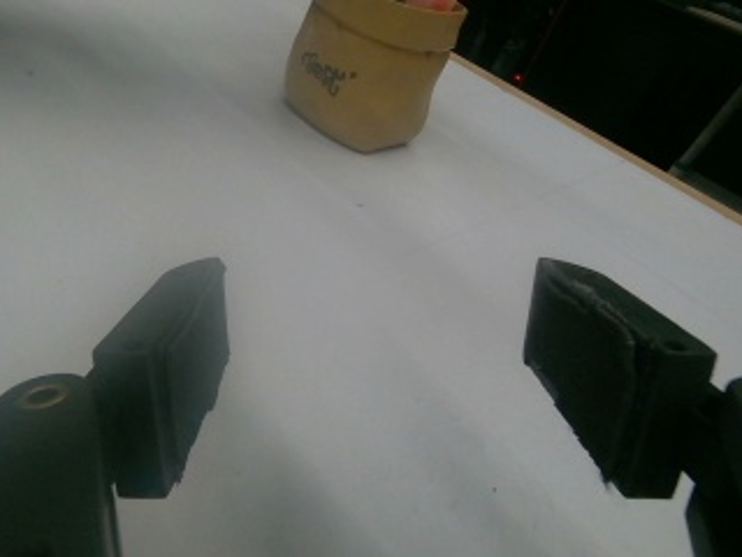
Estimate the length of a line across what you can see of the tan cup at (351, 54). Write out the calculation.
Physical size: about 8.0 cm
Opposite edges: (296, 33), (435, 87)
Apparent size = sqrt((435 - 296)^2 + (87 - 33)^2) = 149 px
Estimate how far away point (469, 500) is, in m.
0.14
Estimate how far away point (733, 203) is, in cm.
137.7
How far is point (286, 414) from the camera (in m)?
0.14
